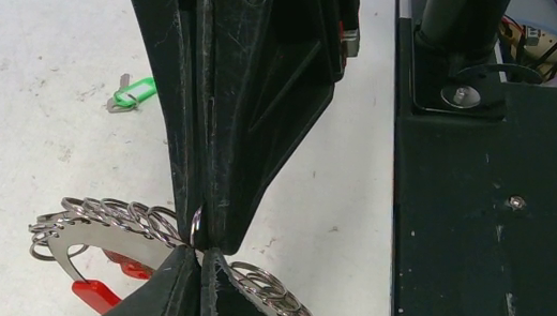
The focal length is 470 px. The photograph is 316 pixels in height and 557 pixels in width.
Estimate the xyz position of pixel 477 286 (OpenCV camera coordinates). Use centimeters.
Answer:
(12.0, 7.9, 29.3)

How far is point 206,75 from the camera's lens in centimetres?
13.7

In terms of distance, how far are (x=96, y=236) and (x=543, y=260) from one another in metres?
0.28

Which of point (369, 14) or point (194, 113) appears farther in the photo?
point (369, 14)

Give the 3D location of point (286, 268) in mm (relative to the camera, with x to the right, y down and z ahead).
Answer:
(5, 71, 296)

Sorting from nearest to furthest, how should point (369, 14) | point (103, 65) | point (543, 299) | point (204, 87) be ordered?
1. point (204, 87)
2. point (543, 299)
3. point (103, 65)
4. point (369, 14)

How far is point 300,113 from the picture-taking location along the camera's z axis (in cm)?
17.2

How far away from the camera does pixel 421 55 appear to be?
44.0cm

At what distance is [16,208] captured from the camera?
12.50 inches

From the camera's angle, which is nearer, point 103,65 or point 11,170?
point 11,170

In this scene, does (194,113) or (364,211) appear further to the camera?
(364,211)

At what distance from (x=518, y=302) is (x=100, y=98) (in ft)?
1.16

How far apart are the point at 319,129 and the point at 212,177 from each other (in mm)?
249

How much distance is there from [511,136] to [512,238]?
0.10 meters

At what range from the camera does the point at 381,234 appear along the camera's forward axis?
31.8 centimetres

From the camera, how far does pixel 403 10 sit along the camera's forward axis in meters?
0.51

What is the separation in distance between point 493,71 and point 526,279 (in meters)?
0.20

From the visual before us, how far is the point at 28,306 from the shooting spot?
26.6 cm

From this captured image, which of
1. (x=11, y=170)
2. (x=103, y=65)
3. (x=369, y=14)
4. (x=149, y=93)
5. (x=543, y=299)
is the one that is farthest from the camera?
(x=369, y=14)

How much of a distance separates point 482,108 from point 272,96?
11.43 inches

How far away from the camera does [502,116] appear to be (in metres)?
0.39

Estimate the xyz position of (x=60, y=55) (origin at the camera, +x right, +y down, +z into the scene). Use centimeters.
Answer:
(-21.6, -10.3, 44.6)

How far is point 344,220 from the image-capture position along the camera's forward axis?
32.4 centimetres
